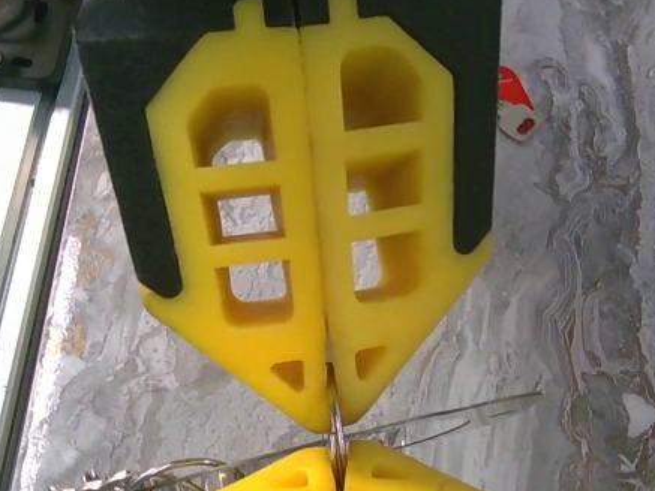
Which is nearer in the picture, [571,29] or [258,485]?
[258,485]

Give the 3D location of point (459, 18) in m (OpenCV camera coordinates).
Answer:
(0.017, -0.029, 0.074)

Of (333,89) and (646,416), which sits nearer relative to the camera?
(333,89)

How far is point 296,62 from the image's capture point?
7.3 centimetres

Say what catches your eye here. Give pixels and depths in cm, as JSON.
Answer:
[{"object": "red key", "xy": [522, 105], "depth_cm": 35.3}]

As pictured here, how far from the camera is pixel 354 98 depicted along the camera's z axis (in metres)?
0.082

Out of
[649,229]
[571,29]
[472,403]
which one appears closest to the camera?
[472,403]

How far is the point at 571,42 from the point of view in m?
0.390

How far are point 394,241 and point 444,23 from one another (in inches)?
1.26

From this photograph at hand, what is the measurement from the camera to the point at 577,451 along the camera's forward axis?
28.0cm

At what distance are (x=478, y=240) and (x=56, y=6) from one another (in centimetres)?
32.6

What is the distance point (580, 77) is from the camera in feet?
1.242

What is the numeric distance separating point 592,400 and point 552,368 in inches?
0.99

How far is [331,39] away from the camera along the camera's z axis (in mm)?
72

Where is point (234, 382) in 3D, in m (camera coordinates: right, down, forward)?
(-0.043, 0.063, 0.268)

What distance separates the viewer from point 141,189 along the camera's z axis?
7.6 cm

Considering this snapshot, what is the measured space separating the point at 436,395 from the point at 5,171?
0.790ft

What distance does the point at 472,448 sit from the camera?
0.897 ft
